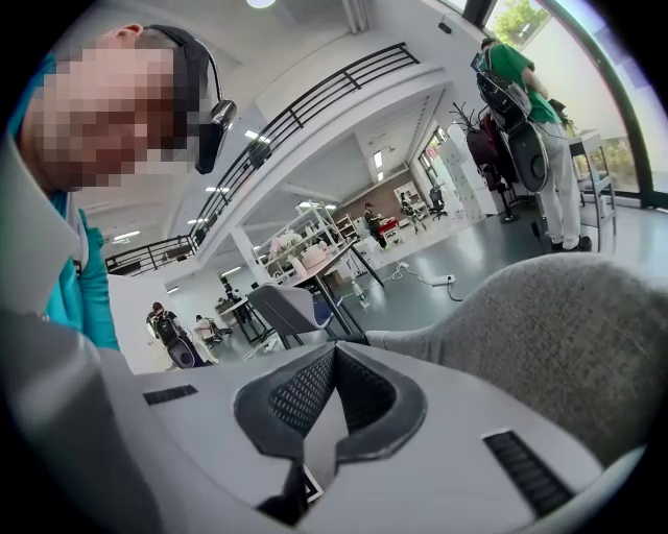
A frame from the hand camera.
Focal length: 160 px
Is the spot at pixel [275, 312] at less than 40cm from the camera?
nope
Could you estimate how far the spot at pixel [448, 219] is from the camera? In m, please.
The depth is 4.283m.
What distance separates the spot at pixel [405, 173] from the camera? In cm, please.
Around 539.0cm.
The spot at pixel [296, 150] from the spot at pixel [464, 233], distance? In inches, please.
That's roughly 124.1in.
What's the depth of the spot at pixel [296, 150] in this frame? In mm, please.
About 2393mm from the camera.
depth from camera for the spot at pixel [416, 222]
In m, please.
I'd say 5.455m.
